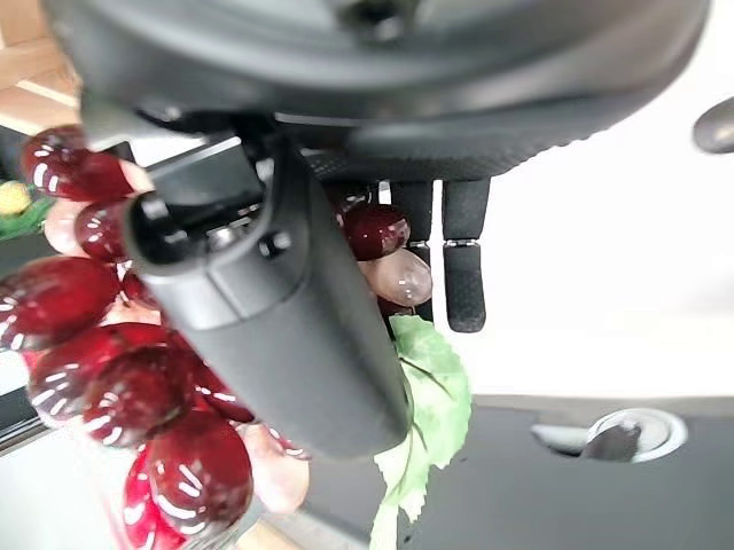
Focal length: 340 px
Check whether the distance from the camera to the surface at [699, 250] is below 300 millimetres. no
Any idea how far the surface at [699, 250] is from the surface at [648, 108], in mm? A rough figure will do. distance from the surface at [699, 250] to the surface at [648, 108] is roughly 206 millimetres
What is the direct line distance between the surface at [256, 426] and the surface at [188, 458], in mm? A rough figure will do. The vector from the surface at [256, 426] to the surface at [188, 458] has a length of 21 millimetres.
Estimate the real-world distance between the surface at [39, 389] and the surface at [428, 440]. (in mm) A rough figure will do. A straight line from the surface at [39, 389] to the surface at [428, 440] would be 108 millimetres long.
